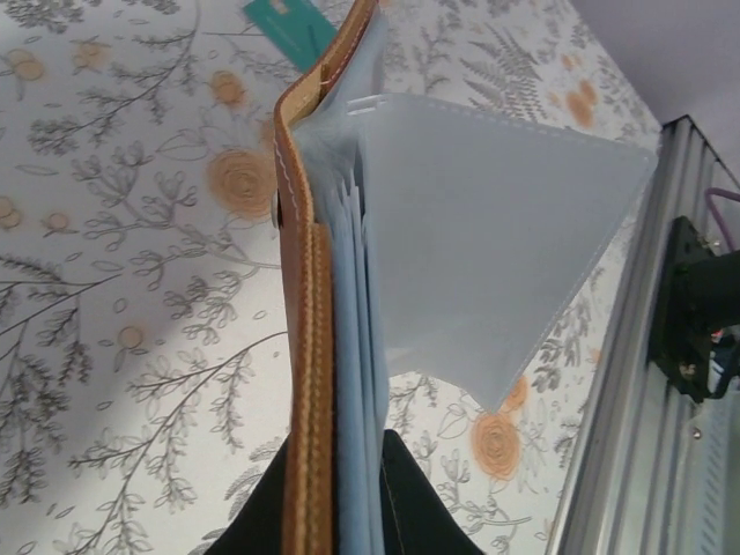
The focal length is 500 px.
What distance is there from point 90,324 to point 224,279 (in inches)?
2.37

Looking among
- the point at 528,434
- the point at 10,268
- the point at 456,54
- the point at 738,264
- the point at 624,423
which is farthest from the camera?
the point at 738,264

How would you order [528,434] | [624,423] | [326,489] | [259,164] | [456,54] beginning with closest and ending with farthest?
[326,489], [259,164], [528,434], [624,423], [456,54]

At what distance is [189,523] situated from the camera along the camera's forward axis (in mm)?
187

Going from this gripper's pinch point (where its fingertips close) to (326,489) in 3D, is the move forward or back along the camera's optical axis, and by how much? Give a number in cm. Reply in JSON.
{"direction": "back", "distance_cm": 2.8}

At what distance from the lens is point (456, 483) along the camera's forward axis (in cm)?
27.0

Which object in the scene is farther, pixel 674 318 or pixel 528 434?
pixel 674 318

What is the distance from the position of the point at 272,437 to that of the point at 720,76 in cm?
69.5

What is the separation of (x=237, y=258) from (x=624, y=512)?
0.30 meters

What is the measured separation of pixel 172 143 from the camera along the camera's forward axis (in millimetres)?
232

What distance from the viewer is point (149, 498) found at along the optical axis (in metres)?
0.18

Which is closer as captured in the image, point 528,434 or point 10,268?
point 10,268

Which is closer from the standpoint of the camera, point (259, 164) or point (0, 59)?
point (0, 59)

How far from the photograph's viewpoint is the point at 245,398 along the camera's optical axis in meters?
0.22

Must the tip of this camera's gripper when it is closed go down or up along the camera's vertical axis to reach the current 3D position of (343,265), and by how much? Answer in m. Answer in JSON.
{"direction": "up", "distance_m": 0.036}

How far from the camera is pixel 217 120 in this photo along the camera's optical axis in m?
0.25

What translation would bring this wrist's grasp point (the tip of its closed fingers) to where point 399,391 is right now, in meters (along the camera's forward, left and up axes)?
(0.171, -0.020, -0.026)

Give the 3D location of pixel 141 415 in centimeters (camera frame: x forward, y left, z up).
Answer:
(18.9, 8.9, -5.4)

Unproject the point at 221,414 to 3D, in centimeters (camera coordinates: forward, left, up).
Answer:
(20.7, 6.3, -5.8)

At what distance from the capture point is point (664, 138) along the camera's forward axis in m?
0.64

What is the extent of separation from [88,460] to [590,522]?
295 millimetres

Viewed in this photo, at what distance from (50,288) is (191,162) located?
87 millimetres

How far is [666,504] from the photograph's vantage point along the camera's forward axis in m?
0.37

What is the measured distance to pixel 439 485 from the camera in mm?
263

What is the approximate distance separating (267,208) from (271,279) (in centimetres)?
3.8

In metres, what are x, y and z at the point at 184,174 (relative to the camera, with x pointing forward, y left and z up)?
(0.231, 0.088, 0.049)

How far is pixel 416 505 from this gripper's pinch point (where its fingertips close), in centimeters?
3.3
